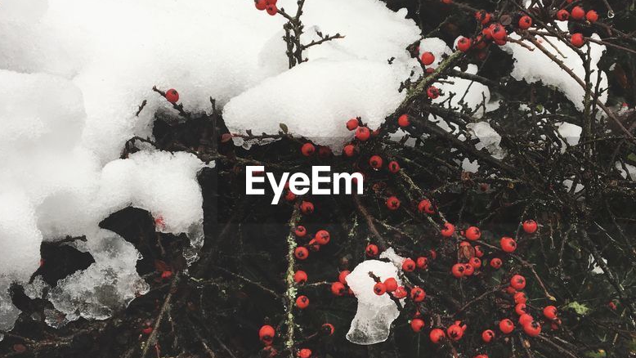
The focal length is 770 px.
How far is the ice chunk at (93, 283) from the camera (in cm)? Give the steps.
Opposite edges: (44, 320), (140, 255)
Physical span: about 6.4 cm
Apparent span = sqrt((140 - 44)^2 + (320 - 255)^2) = 116 px
Distance = focal length * physical span / apparent span = 770 * 6.4 / 116 = 42.5 cm
